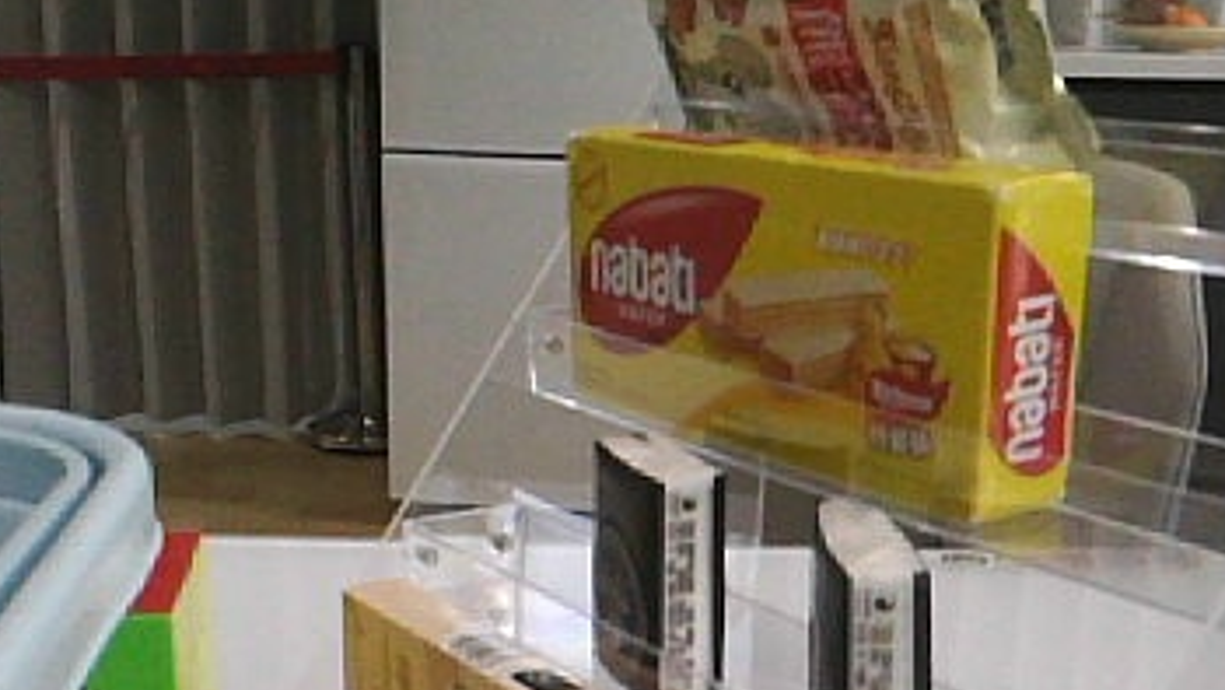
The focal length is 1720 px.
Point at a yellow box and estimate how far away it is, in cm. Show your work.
Location: (845, 316)
Opposite edges: (804, 469), (835, 151)
Size in pixels = sqrt((835 - 804)^2 + (469 - 151)^2) = 320 px
Physical size: about 9.4 cm
Depth = focal length * physical size / size in pixels = 1720 * 9.4 / 320 = 50.5 cm
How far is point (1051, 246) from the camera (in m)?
0.462
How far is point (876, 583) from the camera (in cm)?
42.4
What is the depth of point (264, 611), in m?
0.822
